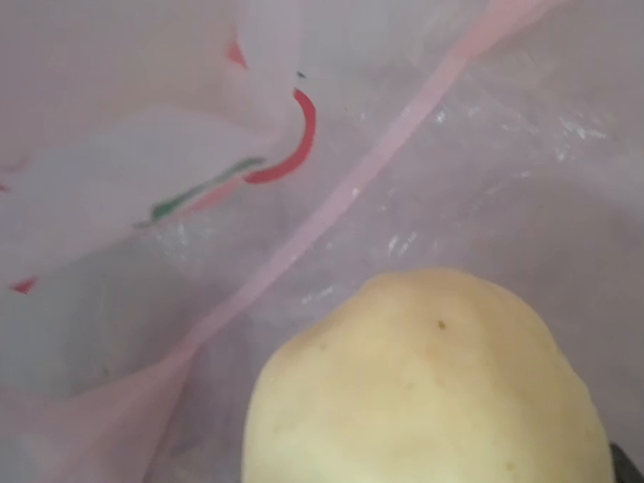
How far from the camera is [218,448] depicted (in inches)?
8.34

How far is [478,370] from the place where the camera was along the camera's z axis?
0.209 feet

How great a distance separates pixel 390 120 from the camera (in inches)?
8.55

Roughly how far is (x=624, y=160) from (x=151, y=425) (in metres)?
0.217

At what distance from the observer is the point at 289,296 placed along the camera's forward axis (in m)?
0.216

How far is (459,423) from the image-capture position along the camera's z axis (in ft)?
0.198

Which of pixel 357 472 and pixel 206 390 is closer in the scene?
pixel 357 472

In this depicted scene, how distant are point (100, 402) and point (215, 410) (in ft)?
0.189

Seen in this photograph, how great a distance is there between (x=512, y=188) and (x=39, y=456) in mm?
228

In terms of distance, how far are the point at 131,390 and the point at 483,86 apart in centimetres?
19.6

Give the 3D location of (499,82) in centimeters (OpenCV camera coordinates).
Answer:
(7.8, -6.6, 19.7)

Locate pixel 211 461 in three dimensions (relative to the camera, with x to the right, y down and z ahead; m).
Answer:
(-0.039, 0.079, 0.212)

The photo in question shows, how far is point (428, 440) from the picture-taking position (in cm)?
6.0

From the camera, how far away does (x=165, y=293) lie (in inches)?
9.71

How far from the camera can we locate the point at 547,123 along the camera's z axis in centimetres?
18.2

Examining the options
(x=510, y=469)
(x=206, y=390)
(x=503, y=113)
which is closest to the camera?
(x=510, y=469)

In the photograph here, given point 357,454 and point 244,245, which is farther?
point 244,245
